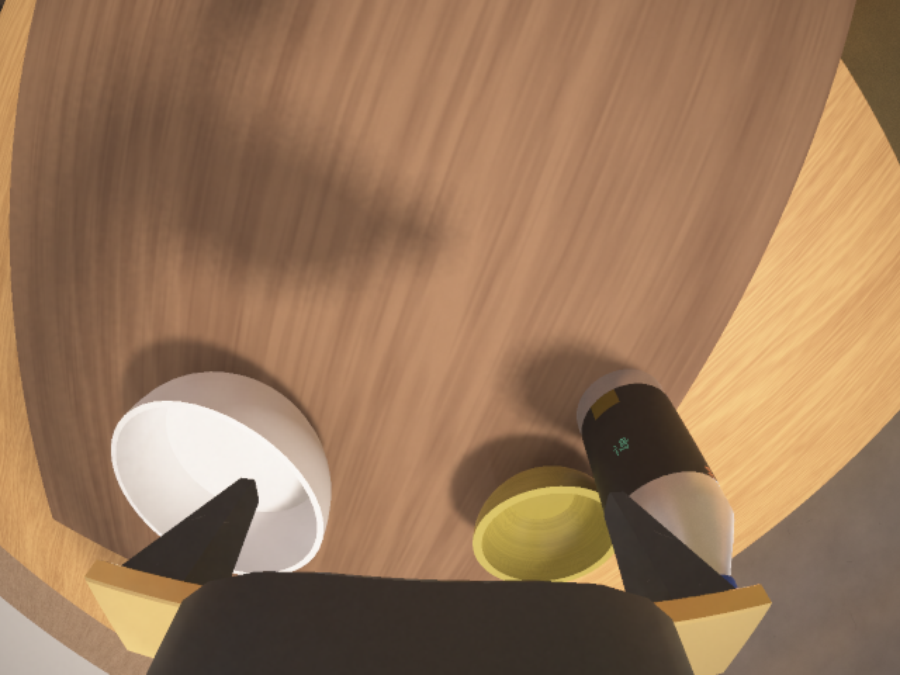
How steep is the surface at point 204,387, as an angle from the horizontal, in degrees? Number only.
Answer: 85
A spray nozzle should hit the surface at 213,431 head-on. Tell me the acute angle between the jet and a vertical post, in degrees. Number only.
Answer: 0
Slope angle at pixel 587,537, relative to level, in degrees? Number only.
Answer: 65
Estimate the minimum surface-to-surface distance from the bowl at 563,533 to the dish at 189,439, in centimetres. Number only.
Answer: 8
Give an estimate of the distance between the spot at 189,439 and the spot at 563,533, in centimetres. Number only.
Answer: 24
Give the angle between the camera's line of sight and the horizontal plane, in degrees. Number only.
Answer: 64
